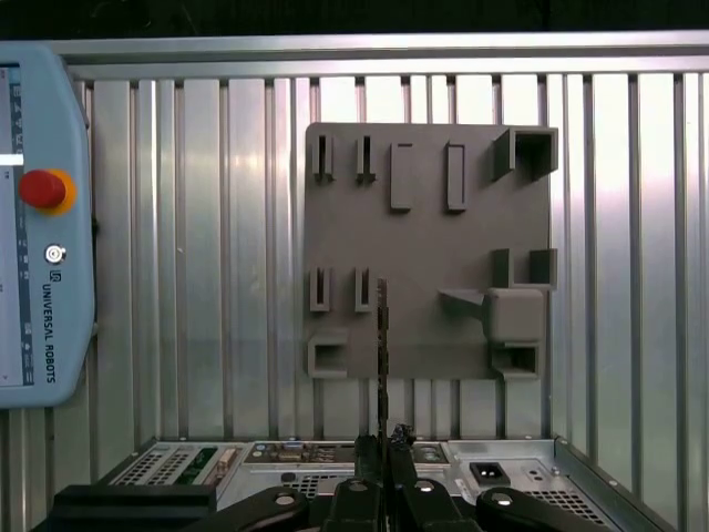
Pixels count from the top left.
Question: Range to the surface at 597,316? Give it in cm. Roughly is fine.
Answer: 38 centimetres

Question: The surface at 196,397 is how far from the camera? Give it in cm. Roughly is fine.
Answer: 38 centimetres

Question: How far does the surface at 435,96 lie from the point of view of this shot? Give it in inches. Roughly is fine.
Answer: 15 inches

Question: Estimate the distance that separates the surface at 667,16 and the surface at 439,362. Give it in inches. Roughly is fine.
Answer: 53 inches

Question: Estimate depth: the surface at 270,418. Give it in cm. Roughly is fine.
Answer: 38 centimetres

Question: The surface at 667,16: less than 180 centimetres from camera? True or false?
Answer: true

